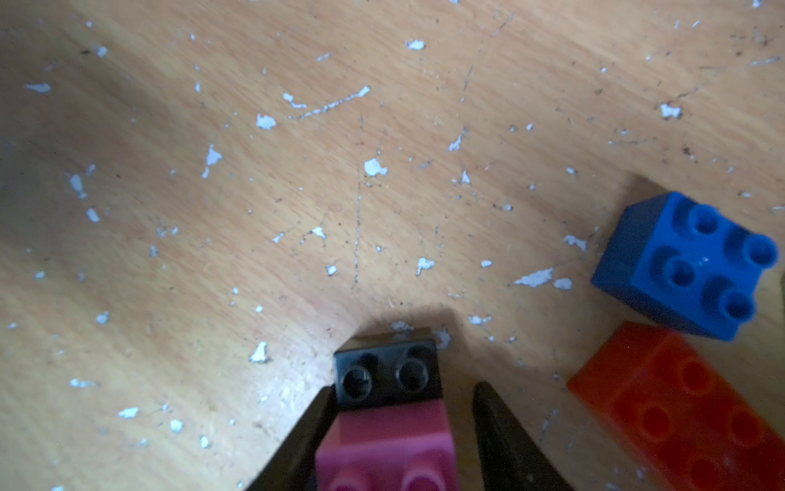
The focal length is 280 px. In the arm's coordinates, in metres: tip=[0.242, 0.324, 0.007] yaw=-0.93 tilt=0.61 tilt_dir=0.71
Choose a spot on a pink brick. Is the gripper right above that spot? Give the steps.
Pink brick: at (387, 442)
Where the gripper would land: (397, 400)
Error right in the picture ≈ -0.001 m
Error up in the picture ≈ 0.004 m
Picture right, in the arm's axes = (cos(yaw), sin(yaw)) = (cos(-0.93), sin(-0.93)) = (0.598, -0.802)
Picture up, in the arm's axes = (-sin(yaw), cos(yaw)) = (0.802, 0.598)
Move = error right × picture right + error up × picture up = -0.001 × (0.598, -0.802) + 0.004 × (0.802, 0.598) = (0.003, 0.003) m
Goal = tip + move = (0.242, 0.324) + (0.003, 0.003) = (0.245, 0.327) m
Length of the move = √(0.003² + 0.003²) = 0.004 m
Lined up (within 0.02 m)? 0.004 < 0.02, so yes
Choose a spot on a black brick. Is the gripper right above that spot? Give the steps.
Black brick: at (387, 373)
Where the gripper would land: (397, 400)
Error right in the picture ≈ -0.003 m
Error up in the picture ≈ 0.013 m
Picture right, in the arm's axes = (cos(yaw), sin(yaw)) = (cos(-0.93), sin(-0.93)) = (0.598, -0.802)
Picture up, in the arm's axes = (-sin(yaw), cos(yaw)) = (0.802, 0.598)
Move = error right × picture right + error up × picture up = -0.003 × (0.598, -0.802) + 0.013 × (0.802, 0.598) = (0.009, 0.010) m
Goal = tip + move = (0.242, 0.324) + (0.009, 0.010) = (0.251, 0.334) m
Length of the move = √(0.009² + 0.010²) = 0.013 m
Lined up (within 0.02 m)? 0.013 < 0.02, so yes
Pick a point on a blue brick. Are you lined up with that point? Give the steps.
Blue brick: at (687, 262)
Where the gripper would land: (397, 400)
Error right in the picture ≈ 0.082 m
Error up in the picture ≈ 0.043 m
Picture right, in the arm's axes = (cos(yaw), sin(yaw)) = (cos(-0.93), sin(-0.93)) = (0.598, -0.802)
Picture up, in the arm's axes = (-sin(yaw), cos(yaw)) = (0.802, 0.598)
Move = error right × picture right + error up × picture up = 0.082 × (0.598, -0.802) + 0.043 × (0.802, 0.598) = (0.084, -0.040) m
Goal = tip + move = (0.242, 0.324) + (0.084, -0.040) = (0.326, 0.284) m
Length of the move = √(0.084² + (-0.040)²) = 0.093 m
Lined up (within 0.02 m)? 0.093 ≥ 0.02, so no
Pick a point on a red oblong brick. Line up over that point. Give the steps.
Red oblong brick: at (687, 404)
Where the gripper would land: (397, 400)
Error right in the picture ≈ 0.083 m
Error up in the picture ≈ 0.007 m
Picture right, in the arm's axes = (cos(yaw), sin(yaw)) = (cos(-0.93), sin(-0.93)) = (0.598, -0.802)
Picture up, in the arm's axes = (-sin(yaw), cos(yaw)) = (0.802, 0.598)
Move = error right × picture right + error up × picture up = 0.083 × (0.598, -0.802) + 0.007 × (0.802, 0.598) = (0.055, -0.062) m
Goal = tip + move = (0.242, 0.324) + (0.055, -0.062) = (0.297, 0.262) m
Length of the move = √(0.055² + (-0.062)²) = 0.083 m
Lined up before moving (within 0.02 m)? 0.083 ≥ 0.02, so no
